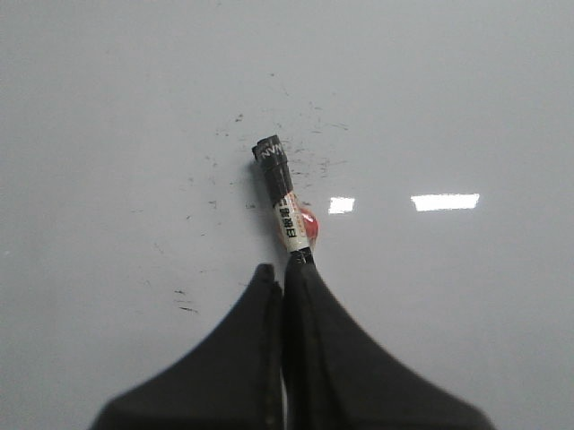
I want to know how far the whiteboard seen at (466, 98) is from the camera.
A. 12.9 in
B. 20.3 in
A. 12.9 in
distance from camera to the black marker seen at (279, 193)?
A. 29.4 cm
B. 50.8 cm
A. 29.4 cm
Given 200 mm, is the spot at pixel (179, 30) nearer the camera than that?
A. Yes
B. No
B. No
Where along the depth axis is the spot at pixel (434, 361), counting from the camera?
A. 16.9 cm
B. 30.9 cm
B. 30.9 cm
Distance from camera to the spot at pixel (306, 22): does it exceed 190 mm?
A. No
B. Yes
B. Yes
